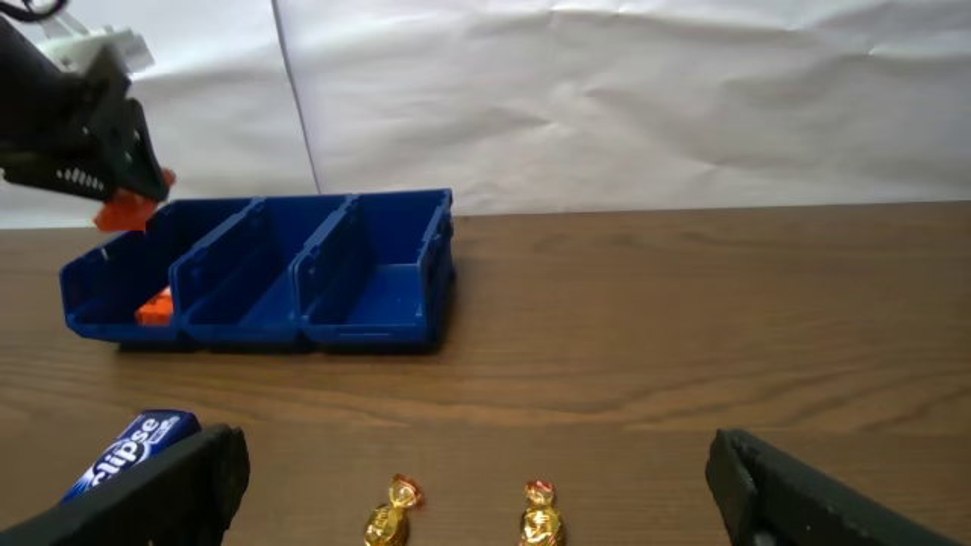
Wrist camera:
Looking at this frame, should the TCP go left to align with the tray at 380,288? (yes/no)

Yes.

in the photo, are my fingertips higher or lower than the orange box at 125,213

Lower.

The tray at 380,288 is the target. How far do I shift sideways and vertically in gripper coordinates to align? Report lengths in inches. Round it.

Left: 4 inches, then down: 6 inches.

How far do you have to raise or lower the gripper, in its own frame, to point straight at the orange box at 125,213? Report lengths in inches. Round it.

Down: 3 inches.

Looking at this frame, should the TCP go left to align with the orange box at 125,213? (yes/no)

Yes.

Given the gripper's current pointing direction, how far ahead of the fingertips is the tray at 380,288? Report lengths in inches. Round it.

13 inches.

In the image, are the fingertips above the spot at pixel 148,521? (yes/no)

Yes.

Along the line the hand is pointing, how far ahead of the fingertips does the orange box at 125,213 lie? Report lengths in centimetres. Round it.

29 centimetres.

